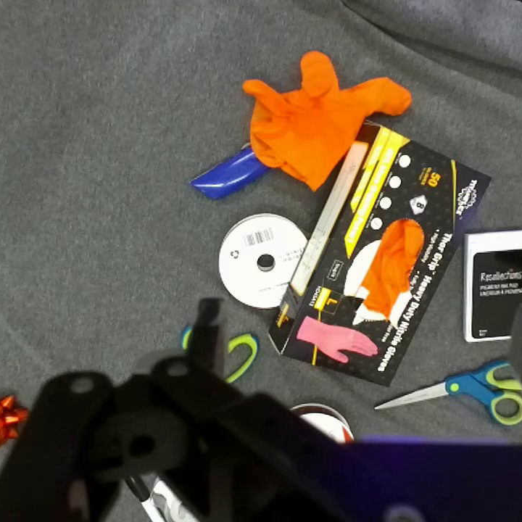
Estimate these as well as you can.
Could the robot's hand more easily wrap fully around the box @ (x=399, y=183) than around the orange glove @ (x=386, y=281)?
Answer:
no
If held right in front of the wrist camera, which would block more of the view, the box @ (x=399, y=183) or the orange glove @ (x=386, y=281)?
Answer:
the box
